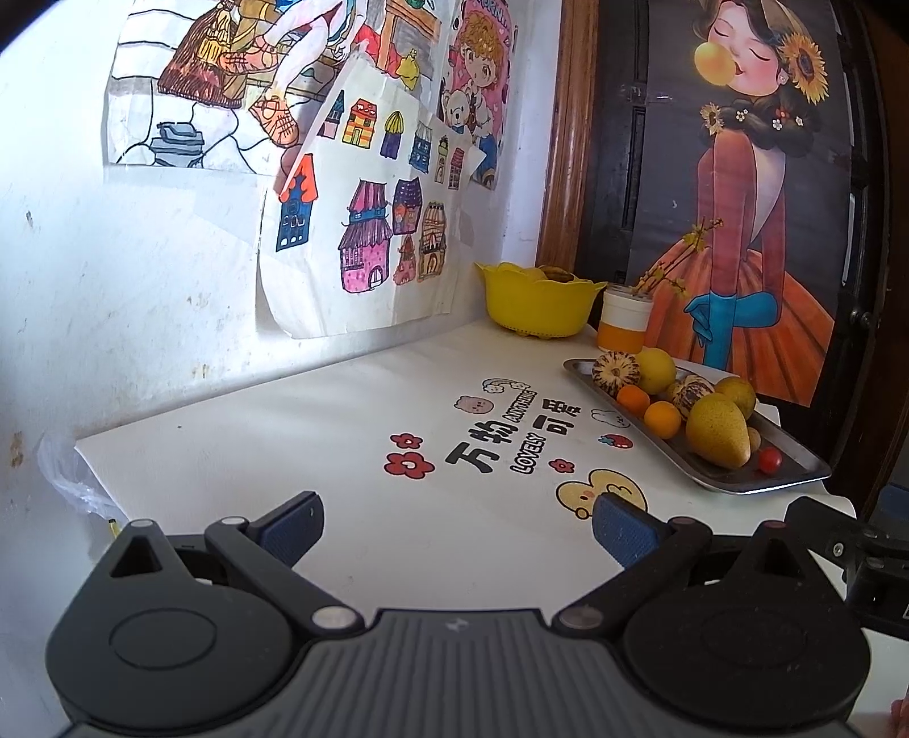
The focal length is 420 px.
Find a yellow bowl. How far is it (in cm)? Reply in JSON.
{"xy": [525, 303], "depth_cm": 59.3}
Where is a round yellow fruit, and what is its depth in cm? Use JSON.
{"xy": [658, 367], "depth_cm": 42.5}
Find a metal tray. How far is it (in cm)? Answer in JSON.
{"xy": [796, 457], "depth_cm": 31.2}
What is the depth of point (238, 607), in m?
0.05
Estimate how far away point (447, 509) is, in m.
0.22
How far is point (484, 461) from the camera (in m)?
0.27
